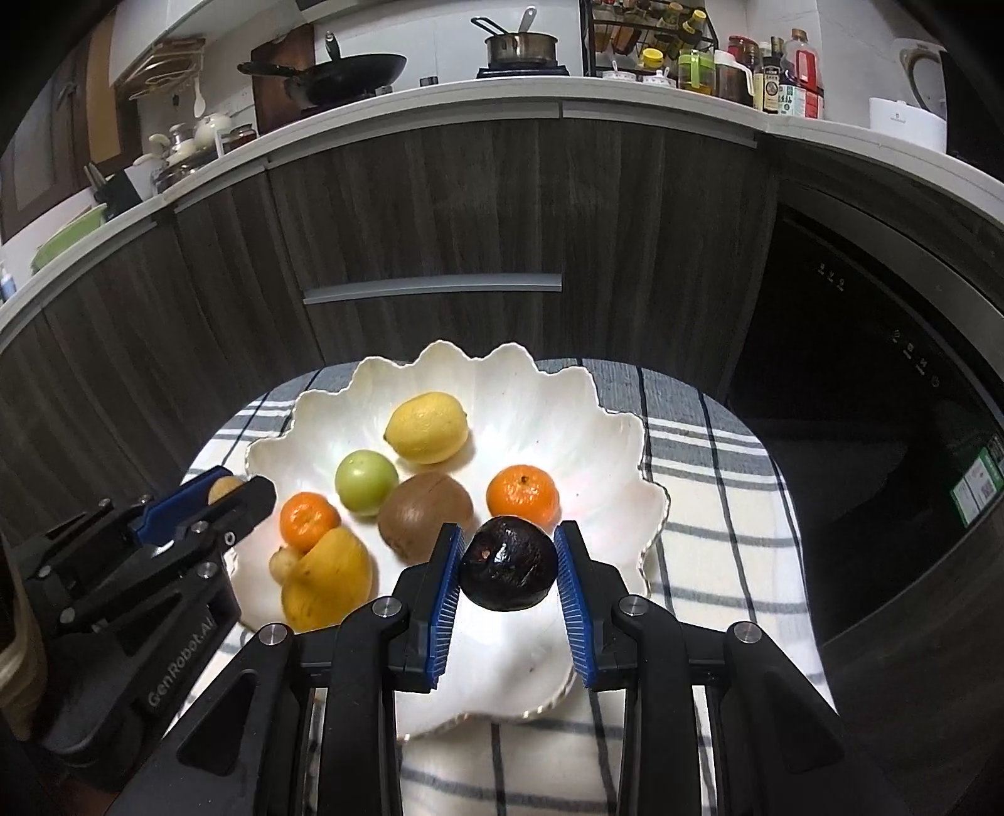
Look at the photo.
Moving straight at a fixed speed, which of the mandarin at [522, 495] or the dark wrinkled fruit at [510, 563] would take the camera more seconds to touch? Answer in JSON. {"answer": "the mandarin"}
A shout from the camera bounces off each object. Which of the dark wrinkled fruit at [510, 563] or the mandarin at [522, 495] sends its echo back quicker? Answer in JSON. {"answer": "the dark wrinkled fruit"}
